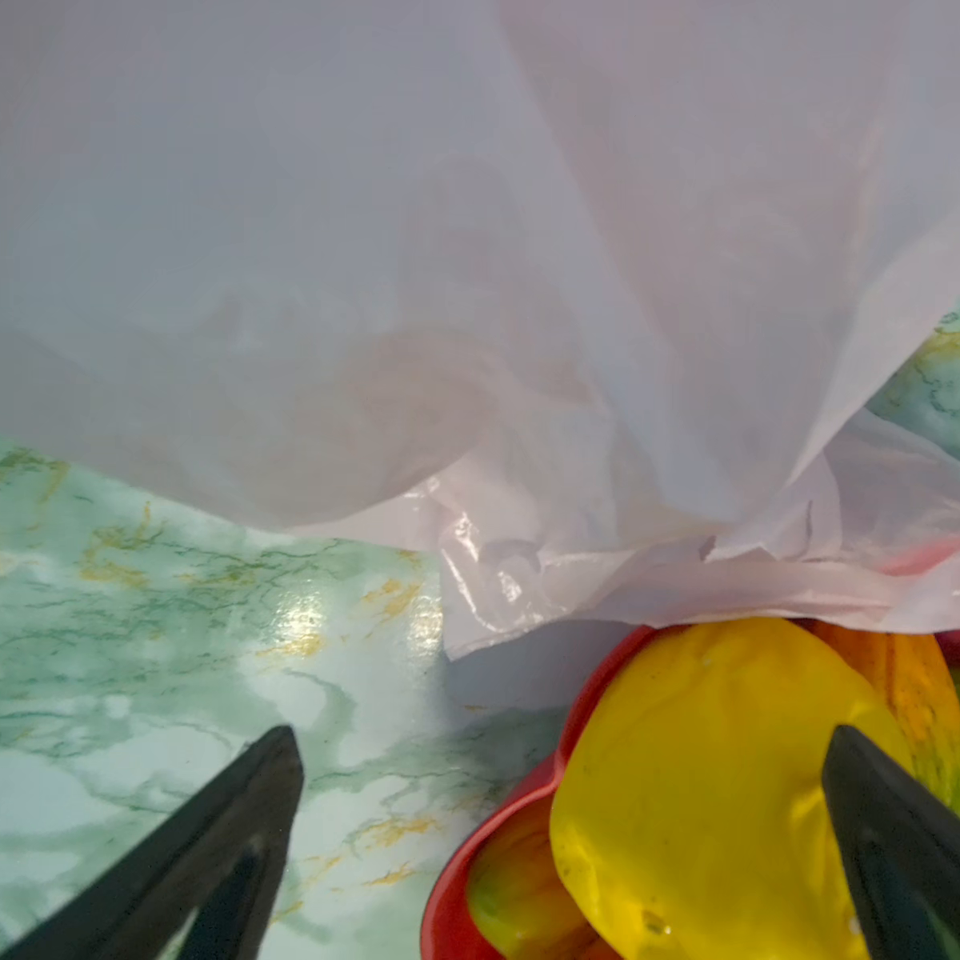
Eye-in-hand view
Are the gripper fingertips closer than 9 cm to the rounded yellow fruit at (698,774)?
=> yes
